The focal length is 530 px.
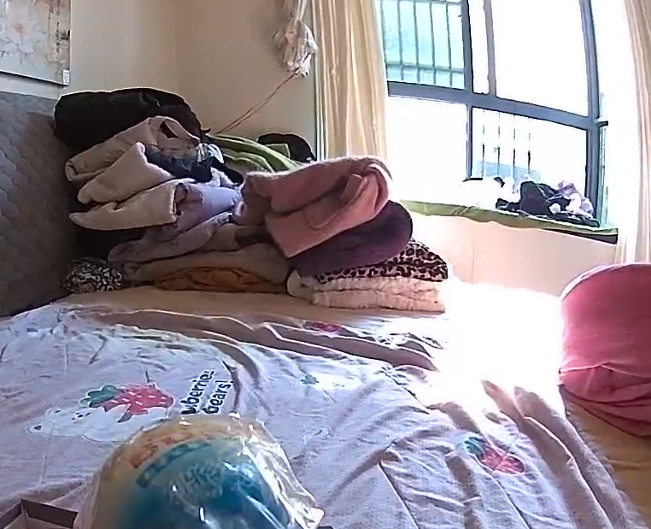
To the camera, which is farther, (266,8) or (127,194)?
(266,8)

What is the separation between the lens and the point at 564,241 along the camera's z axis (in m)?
2.737

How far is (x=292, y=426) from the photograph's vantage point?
23.22 inches

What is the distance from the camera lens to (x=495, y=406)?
67.1cm

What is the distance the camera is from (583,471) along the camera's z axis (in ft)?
1.664

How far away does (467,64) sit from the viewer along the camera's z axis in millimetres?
3325

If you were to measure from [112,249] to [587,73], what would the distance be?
10.953ft

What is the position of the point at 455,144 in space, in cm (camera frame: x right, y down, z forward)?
(88.1, -81.7, 337.4)

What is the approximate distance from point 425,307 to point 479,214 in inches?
68.50

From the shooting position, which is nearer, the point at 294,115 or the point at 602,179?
the point at 294,115

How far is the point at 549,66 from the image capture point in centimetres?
325.2

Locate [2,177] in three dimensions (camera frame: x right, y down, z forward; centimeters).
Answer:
(-77.1, -26.1, 112.1)

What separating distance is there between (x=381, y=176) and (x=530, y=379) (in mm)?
661

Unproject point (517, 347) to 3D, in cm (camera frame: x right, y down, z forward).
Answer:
(36.4, 13.3, 93.7)

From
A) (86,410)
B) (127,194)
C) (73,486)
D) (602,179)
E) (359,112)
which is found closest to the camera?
(73,486)

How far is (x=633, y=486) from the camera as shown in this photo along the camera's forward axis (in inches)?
20.02

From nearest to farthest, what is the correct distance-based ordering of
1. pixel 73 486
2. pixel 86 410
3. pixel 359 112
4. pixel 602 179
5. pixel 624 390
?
1. pixel 73 486
2. pixel 86 410
3. pixel 624 390
4. pixel 359 112
5. pixel 602 179

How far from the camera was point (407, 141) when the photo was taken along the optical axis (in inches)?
132.87

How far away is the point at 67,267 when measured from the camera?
1.332 m

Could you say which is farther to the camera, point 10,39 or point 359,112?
point 359,112

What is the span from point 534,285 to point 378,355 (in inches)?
87.57

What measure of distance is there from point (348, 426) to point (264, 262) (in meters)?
0.769

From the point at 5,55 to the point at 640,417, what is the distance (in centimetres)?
185.3
